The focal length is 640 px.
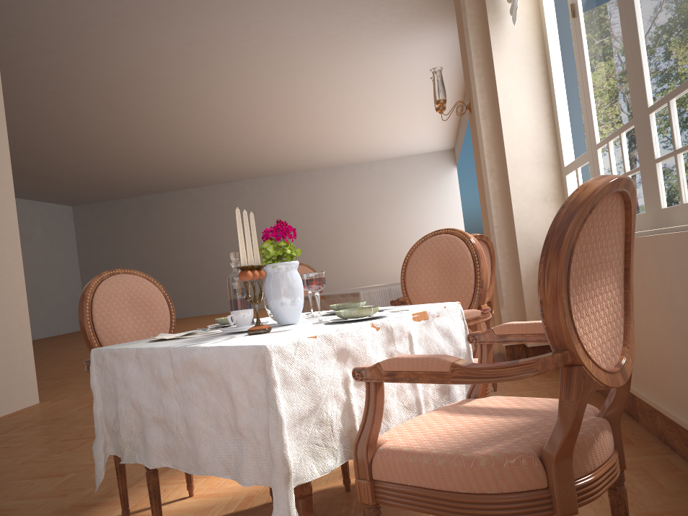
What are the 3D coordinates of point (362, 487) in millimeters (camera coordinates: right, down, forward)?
(39, 492, 1367)

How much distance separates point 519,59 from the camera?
4.43 metres

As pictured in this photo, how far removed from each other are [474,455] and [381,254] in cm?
1798

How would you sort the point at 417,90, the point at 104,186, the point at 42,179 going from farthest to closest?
the point at 104,186 → the point at 42,179 → the point at 417,90

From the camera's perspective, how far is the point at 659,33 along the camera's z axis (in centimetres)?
243

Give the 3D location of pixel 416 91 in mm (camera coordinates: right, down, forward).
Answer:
(1356, -3127, 12026)

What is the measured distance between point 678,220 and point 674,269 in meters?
0.39

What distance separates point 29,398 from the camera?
545 cm

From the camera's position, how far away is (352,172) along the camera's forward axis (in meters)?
19.3

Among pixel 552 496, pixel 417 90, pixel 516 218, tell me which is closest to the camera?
pixel 552 496

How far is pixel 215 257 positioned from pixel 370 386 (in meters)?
19.0

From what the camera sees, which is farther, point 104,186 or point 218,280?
point 218,280

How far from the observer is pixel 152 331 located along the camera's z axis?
2.49 m

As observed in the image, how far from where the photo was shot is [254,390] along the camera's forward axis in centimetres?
136

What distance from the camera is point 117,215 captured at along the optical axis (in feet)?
66.7

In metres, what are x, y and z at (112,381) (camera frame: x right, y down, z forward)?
(-0.64, 0.34, 1.75)

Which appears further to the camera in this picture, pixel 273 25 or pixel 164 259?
pixel 164 259

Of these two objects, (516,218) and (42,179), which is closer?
(516,218)

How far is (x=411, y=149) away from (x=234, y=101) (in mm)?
7888

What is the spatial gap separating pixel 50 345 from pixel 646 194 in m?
13.9

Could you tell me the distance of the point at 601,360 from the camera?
48.6 inches

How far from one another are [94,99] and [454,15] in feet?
18.5

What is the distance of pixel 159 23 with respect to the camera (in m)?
7.57
